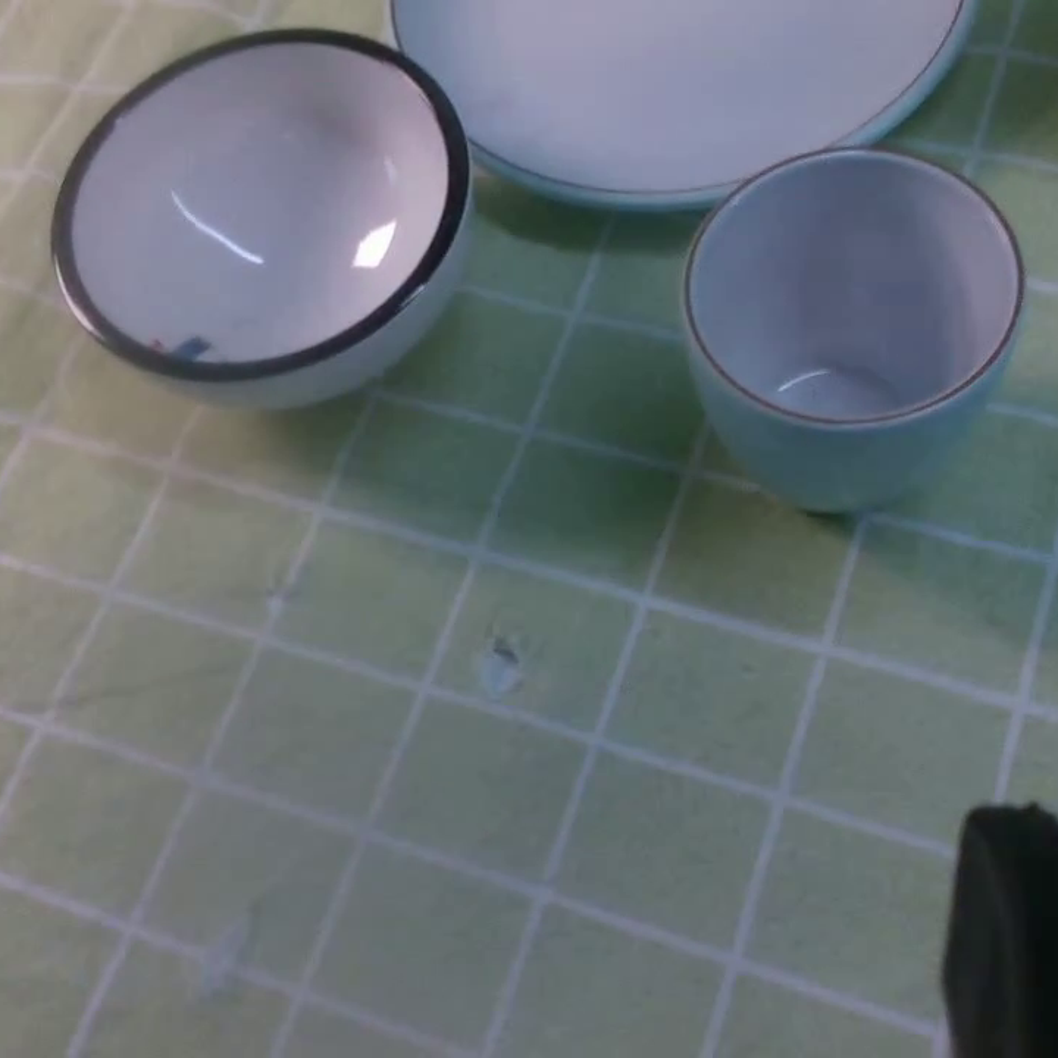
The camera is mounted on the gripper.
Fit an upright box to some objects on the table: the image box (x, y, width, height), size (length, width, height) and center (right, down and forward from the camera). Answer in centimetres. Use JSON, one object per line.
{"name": "light blue cup", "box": [683, 148, 341, 365], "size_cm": [7.2, 7.0, 7.6], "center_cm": [7.7, -3.8, 32.2]}
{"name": "white bowl with black rim", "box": [51, 29, 421, 380], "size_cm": [11.4, 10.9, 5.4], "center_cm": [-6.3, -7.6, 38.0]}

